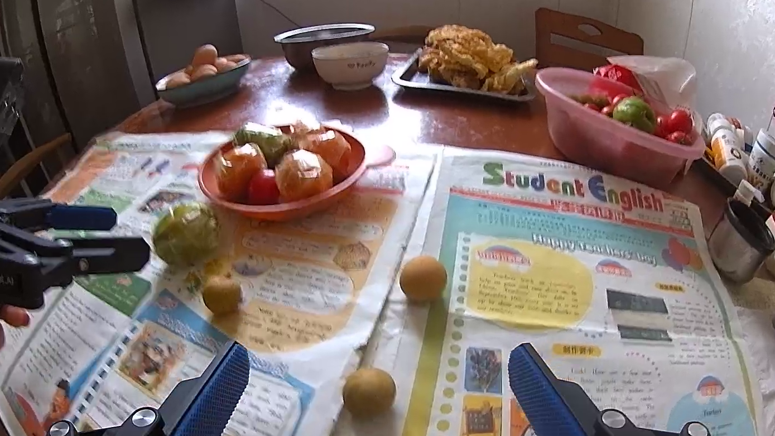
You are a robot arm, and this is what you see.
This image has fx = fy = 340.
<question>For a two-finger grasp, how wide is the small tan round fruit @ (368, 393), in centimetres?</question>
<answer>About 2.3 cm.</answer>
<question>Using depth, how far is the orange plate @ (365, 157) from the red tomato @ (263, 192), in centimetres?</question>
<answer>About 8.2 cm.</answer>
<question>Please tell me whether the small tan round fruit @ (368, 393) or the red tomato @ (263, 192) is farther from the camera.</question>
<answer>The red tomato.</answer>
